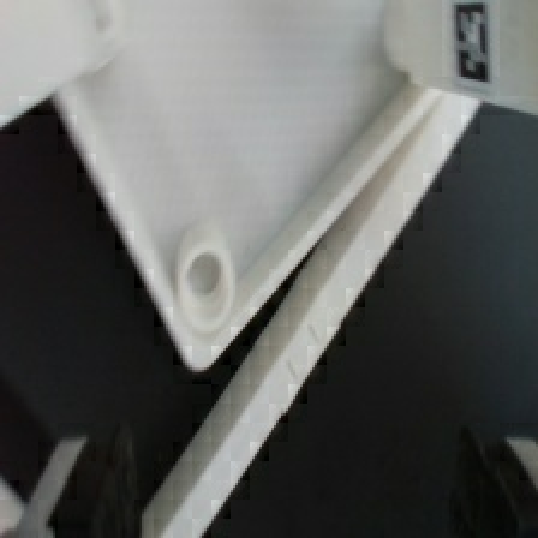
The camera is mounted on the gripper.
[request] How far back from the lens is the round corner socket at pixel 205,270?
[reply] roughly 236 mm
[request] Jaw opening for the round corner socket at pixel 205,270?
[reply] roughly 34 mm
